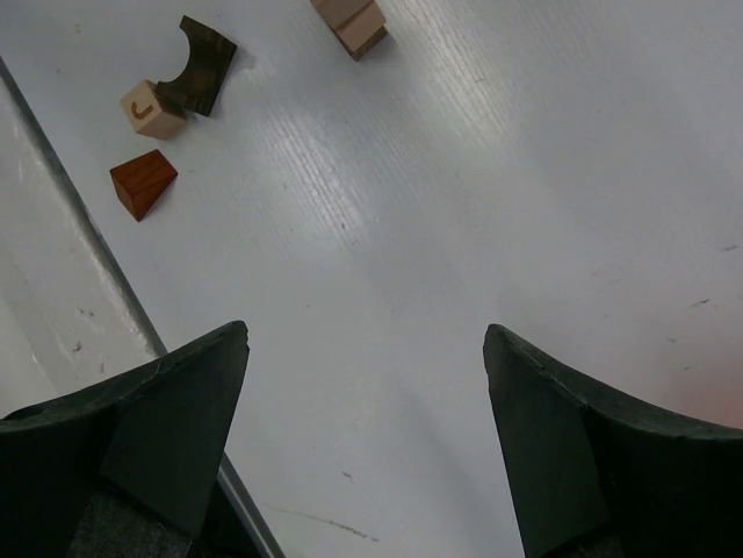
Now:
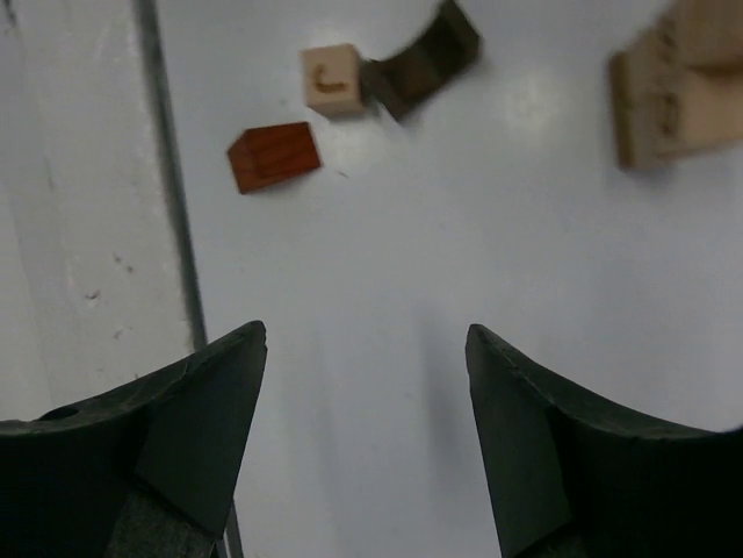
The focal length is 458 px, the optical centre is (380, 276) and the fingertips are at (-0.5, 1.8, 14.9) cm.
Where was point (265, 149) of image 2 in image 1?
[128, 176]
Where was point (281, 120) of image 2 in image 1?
[136, 154]
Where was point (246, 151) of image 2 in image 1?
[119, 185]
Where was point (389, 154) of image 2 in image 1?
[215, 142]
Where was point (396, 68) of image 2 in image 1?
[185, 81]
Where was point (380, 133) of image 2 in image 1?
[203, 131]
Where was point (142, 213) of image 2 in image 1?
[83, 269]
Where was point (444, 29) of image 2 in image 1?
[197, 40]
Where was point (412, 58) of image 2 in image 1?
[191, 69]
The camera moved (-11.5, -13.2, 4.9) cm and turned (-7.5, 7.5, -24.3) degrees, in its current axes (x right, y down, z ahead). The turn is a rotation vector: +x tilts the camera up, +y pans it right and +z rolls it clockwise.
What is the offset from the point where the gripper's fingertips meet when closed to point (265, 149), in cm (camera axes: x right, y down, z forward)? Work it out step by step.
Match in image 1: (128, 176)
Lens distortion: small
With the camera's turn undone = (128, 176) rotated by (7.5, -7.5, 24.3) degrees = (116, -22)
Shift in y = -22 - 149 = -171 px
Pixels from centre = -22 - 276 = -298 px
Depth = (focal length · move down - pixels from centre · move ahead) / shift = (458 · (-13.2) - (-298) · 4.9) / (-171) = (-6045.6 - (-1460.2)) / (-171) = -4585.4 / (-171) = 26.8 cm
Right of the camera = (x - centre x) · depth / focal length = (265 - 380) · 26.8 / 458 = -6.7 cm
Down from the camera = (y - centre y) · depth / focal length = (149 - 276) · 26.8 / 458 = -7.4 cm
Offset = (right, down, depth) - fingertips = (-6.7, -7.4, 26.8) - (-0.5, 1.8, 14.9) = (-6.2, -9.2, 11.9) cm
Between the fingers? no
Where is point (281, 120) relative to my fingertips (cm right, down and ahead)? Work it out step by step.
Match in image 1: (136, 154)
Lens distortion: small
With the camera's turn undone = (136, 154) rotated by (7.5, -7.5, 24.3) degrees = (135, -42)
Shift in y = -42 - 120 = -162 px
Pixels from centre = -42 - 276 = -318 px
Depth = (focal length · move down - pixels from centre · move ahead) / shift = (458 · (-13.2) - (-318) · 4.9) / (-162) = (-6045.6 - (-1558.2)) / (-162) = -4487.4 / (-162) = 27.7 cm
Right of the camera = (x - centre x) · depth / focal length = (281 - 380) · 27.7 / 458 = -6.0 cm
Down from the camera = (y - centre y) · depth / focal length = (120 - 276) · 27.7 / 458 = -9.4 cm
Offset = (right, down, depth) - fingertips = (-6.0, -9.4, 27.7) - (-0.5, 1.8, 14.9) = (-5.5, -11.2, 12.8) cm
Between the fingers? no
